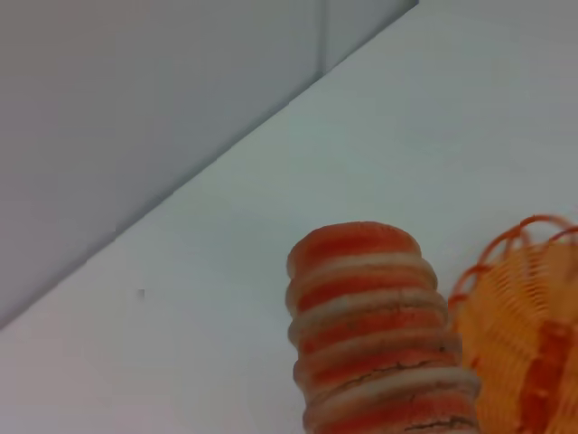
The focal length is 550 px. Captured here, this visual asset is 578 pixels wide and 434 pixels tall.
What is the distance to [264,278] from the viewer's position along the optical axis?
37.6 centimetres

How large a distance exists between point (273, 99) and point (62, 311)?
245 millimetres

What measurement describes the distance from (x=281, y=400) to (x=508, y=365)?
12.9 centimetres

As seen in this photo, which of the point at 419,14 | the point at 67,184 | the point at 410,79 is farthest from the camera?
the point at 419,14

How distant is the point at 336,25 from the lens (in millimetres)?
509

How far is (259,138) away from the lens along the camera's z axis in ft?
1.569

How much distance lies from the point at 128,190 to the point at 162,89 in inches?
2.99

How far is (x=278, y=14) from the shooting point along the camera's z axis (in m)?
0.435

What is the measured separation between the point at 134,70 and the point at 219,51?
76mm

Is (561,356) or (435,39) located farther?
(435,39)

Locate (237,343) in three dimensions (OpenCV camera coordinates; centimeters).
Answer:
(-2.9, 7.7, 34.4)

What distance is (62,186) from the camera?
0.351 meters

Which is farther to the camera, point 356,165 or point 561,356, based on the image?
point 356,165

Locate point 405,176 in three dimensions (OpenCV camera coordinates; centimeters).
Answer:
(9.7, -3.4, 43.6)

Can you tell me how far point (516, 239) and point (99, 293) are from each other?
0.949ft

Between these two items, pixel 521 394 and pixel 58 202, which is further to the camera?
pixel 58 202

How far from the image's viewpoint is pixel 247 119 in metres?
0.470

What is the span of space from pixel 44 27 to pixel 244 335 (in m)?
0.209

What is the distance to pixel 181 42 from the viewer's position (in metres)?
0.370

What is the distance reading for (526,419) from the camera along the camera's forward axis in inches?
11.56

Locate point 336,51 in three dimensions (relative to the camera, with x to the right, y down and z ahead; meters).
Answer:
(0.051, -0.161, 0.532)

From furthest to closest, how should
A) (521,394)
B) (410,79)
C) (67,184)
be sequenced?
(410,79) → (67,184) → (521,394)

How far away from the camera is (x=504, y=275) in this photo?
32.4cm
